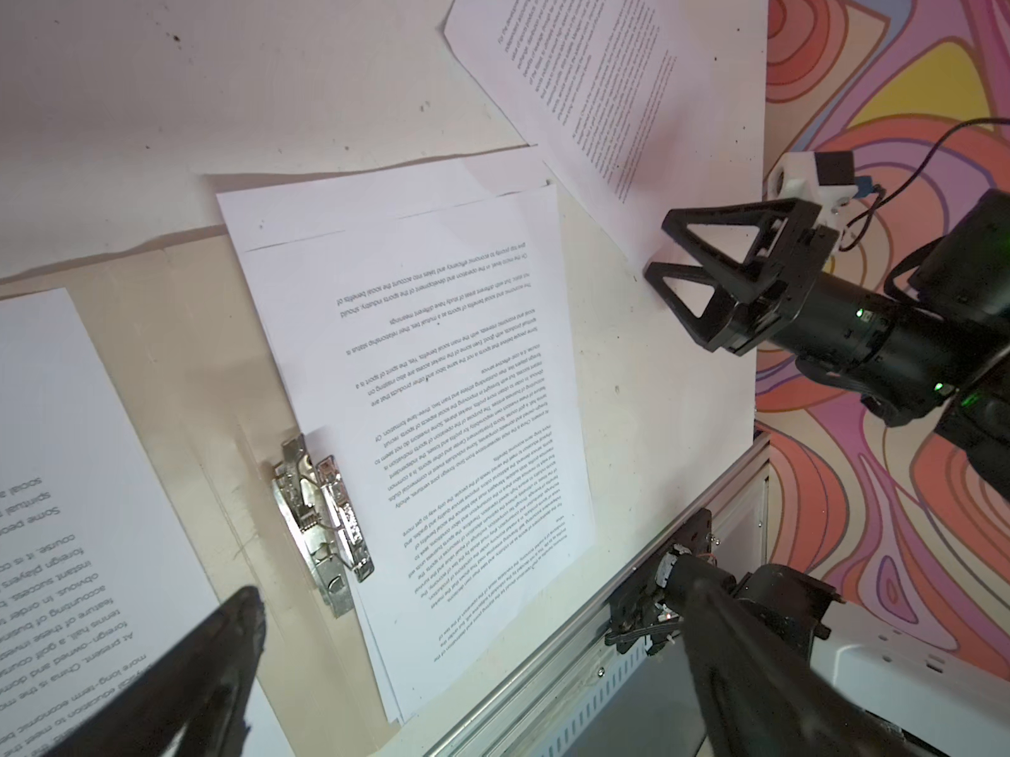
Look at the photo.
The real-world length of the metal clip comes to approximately 8.8 cm.
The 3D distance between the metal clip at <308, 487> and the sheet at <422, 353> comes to 9.6 cm.
